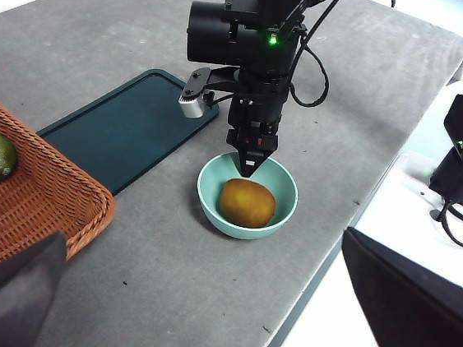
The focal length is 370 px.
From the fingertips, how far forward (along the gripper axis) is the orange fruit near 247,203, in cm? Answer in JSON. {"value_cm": 28.7}
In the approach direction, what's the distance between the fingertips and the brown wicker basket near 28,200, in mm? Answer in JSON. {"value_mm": 308}
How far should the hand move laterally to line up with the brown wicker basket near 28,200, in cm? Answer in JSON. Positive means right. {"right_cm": -22.1}
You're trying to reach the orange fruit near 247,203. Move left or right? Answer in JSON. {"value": "right"}
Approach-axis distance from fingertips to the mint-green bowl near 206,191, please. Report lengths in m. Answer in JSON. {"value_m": 0.318}
